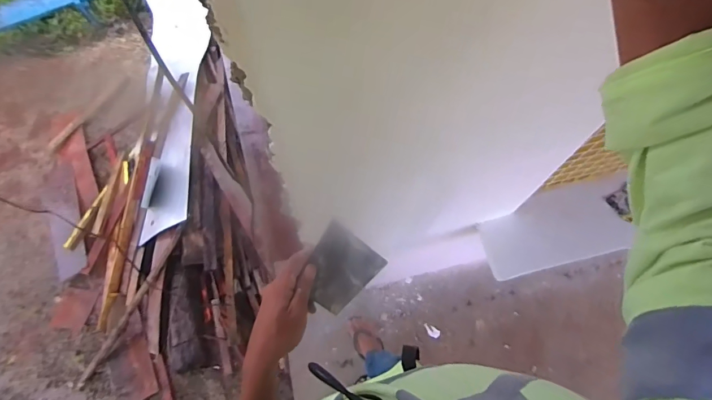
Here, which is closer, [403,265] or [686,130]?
[686,130]

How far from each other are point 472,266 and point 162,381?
71.81 inches

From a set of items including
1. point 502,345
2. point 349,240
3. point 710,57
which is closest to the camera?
point 710,57

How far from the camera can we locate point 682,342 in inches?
8.98

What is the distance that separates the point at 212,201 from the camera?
253.5 centimetres

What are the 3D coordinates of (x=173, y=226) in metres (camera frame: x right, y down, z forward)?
(-1.087, 0.157, 2.402)

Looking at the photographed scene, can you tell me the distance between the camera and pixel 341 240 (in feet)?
1.74

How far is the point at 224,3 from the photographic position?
0.38 metres

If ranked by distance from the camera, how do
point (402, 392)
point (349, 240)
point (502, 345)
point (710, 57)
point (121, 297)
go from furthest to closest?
point (121, 297)
point (502, 345)
point (349, 240)
point (402, 392)
point (710, 57)

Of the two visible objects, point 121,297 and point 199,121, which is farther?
point 199,121

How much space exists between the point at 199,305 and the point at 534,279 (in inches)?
73.83

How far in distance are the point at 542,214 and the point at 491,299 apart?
2.501 ft

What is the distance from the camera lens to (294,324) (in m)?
0.47

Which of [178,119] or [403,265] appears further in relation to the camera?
[178,119]

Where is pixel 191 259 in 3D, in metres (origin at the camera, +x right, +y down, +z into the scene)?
(-0.955, 0.342, 2.336)

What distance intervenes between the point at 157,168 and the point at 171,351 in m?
1.05

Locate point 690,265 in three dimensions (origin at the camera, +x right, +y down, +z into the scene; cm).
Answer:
(20.2, 3.9, 24.3)

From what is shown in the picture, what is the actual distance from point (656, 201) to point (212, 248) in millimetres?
2300

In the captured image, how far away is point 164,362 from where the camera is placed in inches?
89.70

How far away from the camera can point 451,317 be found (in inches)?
78.67

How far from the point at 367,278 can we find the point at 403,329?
1.53 metres

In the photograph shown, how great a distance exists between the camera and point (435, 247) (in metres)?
2.06

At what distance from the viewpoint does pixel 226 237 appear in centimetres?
234.8
